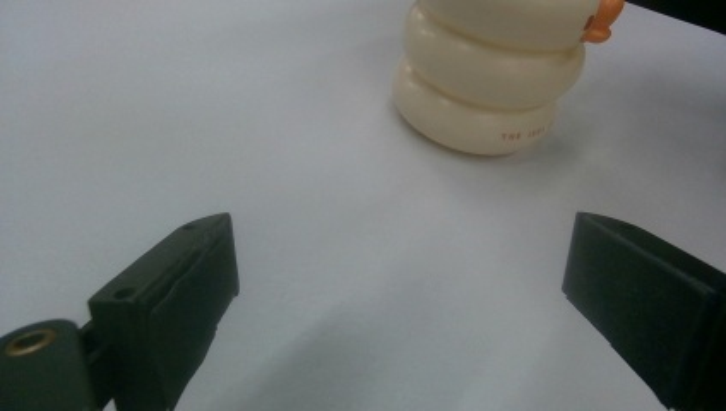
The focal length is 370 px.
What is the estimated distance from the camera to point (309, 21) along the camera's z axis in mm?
324

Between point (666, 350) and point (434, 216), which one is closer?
point (666, 350)

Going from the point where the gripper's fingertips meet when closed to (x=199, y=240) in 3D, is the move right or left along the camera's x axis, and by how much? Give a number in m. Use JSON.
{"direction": "left", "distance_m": 0.042}

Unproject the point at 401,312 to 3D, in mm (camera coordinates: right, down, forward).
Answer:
(15, 43, 151)

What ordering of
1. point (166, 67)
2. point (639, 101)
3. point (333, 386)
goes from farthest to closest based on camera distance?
point (639, 101) > point (166, 67) > point (333, 386)

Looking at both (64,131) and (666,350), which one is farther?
(64,131)

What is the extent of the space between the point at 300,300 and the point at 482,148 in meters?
0.13

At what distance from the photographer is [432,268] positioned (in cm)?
16.7

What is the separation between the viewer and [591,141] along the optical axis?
0.25 metres

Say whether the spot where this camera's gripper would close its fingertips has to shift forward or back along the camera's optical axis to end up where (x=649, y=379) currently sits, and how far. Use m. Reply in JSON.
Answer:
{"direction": "back", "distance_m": 0.044}

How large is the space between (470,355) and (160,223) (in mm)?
143

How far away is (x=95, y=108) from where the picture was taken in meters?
0.21

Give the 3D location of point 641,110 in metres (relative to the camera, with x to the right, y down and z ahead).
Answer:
(0.218, -0.075, 0.289)

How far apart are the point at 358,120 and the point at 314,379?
0.16 meters

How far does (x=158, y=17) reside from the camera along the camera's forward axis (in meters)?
0.29

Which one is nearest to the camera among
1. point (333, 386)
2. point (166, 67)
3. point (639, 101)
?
point (333, 386)

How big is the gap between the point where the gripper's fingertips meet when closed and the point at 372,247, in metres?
0.06

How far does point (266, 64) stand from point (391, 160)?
0.13 meters

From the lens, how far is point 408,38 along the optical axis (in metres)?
0.20

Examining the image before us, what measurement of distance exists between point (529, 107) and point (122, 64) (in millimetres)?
256

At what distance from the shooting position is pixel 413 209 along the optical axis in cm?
19.0

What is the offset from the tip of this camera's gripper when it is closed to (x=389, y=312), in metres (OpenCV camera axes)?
(0.001, 0.036, 0.037)

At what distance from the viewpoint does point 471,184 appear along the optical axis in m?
0.21

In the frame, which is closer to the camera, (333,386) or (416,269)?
(333,386)

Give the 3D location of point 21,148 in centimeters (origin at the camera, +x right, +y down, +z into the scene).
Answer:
(-17.2, -2.9, 18.5)

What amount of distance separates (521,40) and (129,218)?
194mm

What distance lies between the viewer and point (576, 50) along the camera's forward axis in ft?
0.60
